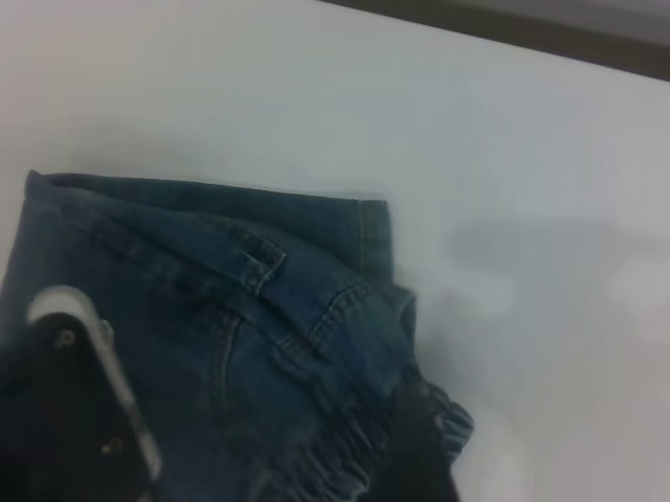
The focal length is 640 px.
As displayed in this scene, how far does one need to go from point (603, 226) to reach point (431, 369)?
0.134 metres

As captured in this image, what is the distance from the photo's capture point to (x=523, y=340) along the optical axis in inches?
15.11

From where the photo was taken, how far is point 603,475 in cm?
37.5

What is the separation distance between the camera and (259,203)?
39.7cm

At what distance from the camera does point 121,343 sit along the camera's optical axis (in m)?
0.376

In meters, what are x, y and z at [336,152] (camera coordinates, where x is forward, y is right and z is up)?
(0.404, 0.005, 0.067)

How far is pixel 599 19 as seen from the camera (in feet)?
1.329

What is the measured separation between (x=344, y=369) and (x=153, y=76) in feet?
0.753

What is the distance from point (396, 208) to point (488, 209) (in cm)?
5.6

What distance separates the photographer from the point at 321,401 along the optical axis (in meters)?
0.355

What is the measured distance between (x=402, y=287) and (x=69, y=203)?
0.686 feet

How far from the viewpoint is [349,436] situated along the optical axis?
35.0cm

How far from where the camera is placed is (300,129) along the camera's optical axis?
1.340ft

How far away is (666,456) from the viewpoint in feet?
1.225

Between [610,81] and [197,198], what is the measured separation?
0.265 metres

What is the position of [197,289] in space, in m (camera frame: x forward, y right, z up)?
(0.374, -0.077, -0.019)

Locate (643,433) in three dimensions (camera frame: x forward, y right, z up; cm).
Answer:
(37.5, 18.3, -10.3)

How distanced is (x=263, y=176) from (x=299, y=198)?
30mm
